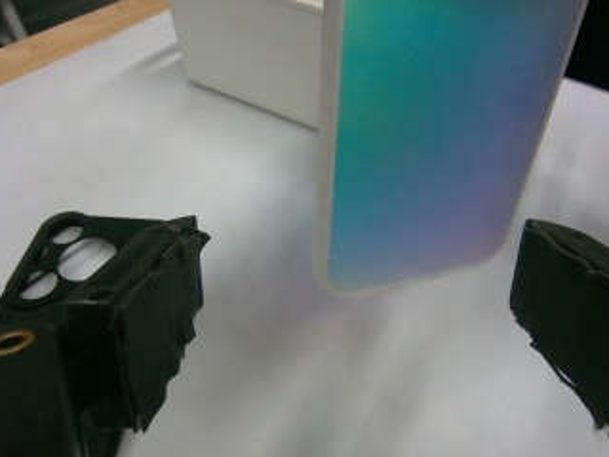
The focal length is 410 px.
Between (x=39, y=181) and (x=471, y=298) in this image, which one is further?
(x=39, y=181)

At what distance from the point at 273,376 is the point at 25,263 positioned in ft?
0.46

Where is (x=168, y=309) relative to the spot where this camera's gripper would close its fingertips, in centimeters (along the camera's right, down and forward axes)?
(-4.0, 0.8, -3.2)

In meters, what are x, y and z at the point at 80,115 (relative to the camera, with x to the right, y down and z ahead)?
(-0.172, -0.087, 0.323)

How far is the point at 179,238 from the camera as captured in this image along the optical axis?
9.1 cm

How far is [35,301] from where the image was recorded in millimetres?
204

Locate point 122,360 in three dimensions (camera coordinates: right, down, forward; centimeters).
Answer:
(-2.9, 2.1, 6.7)

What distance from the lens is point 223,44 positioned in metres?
0.30

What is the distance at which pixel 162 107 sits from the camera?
0.33 m

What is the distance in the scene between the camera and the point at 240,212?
10.38 inches

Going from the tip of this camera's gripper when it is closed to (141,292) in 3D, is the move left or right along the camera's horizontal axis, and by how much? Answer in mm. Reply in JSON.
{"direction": "left", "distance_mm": 42}

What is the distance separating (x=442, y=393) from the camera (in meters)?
0.19

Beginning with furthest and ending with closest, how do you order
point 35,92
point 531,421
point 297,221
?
1. point 35,92
2. point 297,221
3. point 531,421

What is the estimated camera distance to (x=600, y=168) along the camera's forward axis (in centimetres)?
31.0

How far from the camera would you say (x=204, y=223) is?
0.841ft

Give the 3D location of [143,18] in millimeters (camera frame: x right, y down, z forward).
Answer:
(-176, -231, 457)

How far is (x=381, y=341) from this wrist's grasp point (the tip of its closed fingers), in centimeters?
11.2

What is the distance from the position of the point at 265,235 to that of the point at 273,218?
1.5cm

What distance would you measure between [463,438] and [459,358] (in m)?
0.04

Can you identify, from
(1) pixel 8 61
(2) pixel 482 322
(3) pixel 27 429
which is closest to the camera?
(3) pixel 27 429

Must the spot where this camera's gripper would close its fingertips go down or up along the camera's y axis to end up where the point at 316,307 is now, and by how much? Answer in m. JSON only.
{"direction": "down", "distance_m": 0.035}

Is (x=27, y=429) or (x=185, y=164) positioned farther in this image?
(x=185, y=164)

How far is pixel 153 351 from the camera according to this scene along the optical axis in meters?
0.07

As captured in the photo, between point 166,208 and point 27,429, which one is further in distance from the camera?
point 166,208

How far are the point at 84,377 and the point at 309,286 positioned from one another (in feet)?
0.55

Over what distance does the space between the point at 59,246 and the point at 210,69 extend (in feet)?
0.59
